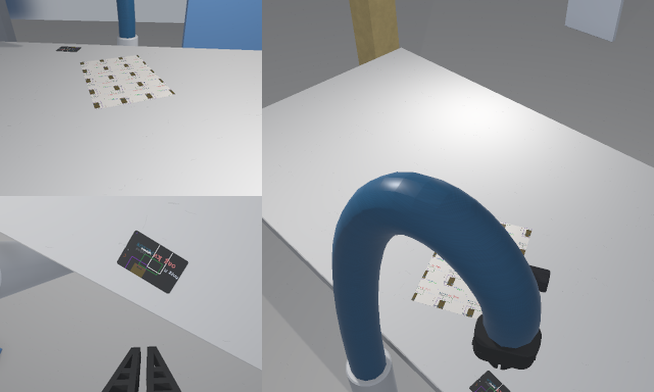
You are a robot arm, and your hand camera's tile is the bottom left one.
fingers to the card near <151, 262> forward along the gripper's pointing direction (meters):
0.184
